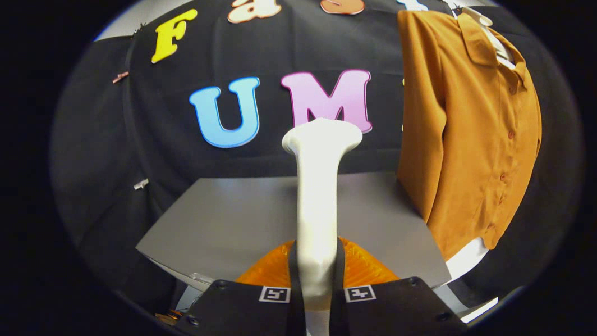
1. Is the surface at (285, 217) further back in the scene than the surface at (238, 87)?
No.
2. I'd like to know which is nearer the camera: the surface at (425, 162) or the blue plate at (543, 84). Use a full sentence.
I don't see any blue plate in this image.
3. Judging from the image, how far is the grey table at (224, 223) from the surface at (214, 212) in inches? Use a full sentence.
The straight-line distance between the grey table at (224, 223) and the surface at (214, 212) is 1.9 inches.
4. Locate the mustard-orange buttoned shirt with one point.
(465, 139)
